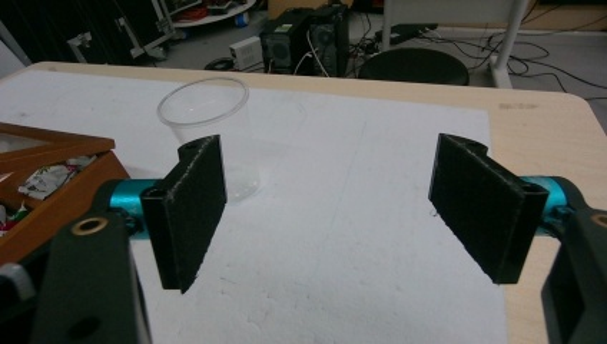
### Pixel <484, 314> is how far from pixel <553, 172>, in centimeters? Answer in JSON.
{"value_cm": 18.0}

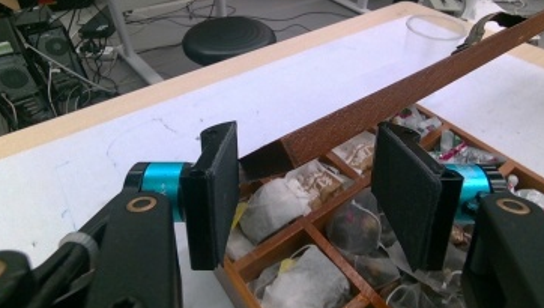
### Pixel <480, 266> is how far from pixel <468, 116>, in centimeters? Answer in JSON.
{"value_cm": 40.8}

